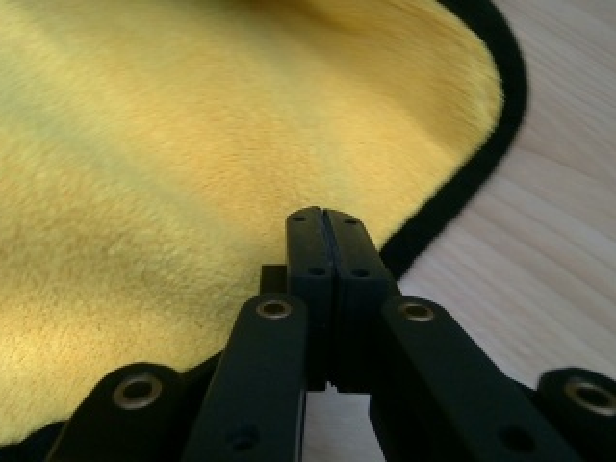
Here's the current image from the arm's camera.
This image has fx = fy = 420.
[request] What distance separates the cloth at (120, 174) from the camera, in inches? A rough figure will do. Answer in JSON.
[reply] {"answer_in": 4}
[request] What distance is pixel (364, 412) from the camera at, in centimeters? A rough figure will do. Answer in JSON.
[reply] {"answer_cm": 11}
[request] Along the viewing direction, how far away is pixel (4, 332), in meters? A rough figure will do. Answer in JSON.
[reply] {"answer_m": 0.08}
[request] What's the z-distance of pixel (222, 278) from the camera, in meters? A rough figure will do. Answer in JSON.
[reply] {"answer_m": 0.10}
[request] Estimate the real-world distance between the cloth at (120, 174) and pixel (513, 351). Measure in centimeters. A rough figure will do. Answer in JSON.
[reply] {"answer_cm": 11}
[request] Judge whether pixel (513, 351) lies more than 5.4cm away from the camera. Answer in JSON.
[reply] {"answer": true}
